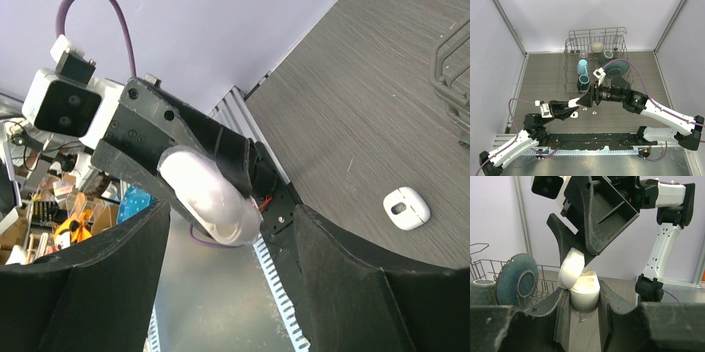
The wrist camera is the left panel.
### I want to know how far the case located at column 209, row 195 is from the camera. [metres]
0.140 metres.

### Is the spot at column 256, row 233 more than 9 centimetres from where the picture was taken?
yes

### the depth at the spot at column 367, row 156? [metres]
Roughly 0.439 metres from the viewpoint.

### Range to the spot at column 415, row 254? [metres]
It's 0.358 metres away.

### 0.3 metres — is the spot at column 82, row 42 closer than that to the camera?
no

